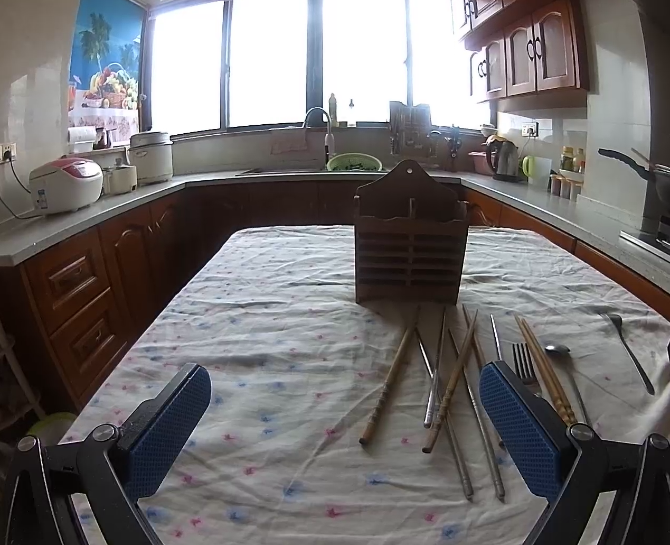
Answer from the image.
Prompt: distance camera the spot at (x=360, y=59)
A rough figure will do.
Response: About 195cm

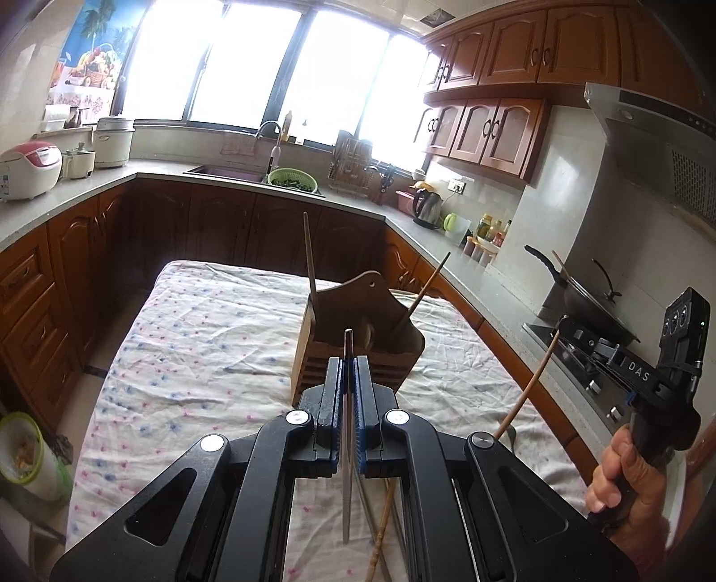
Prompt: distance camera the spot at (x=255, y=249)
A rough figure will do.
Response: About 145cm

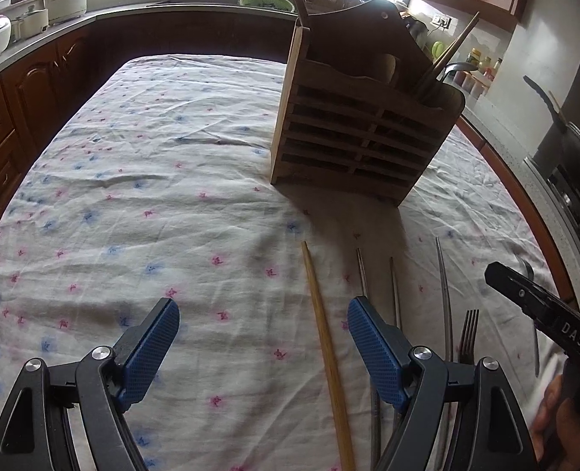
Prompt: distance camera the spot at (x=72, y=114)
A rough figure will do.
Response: About 83cm

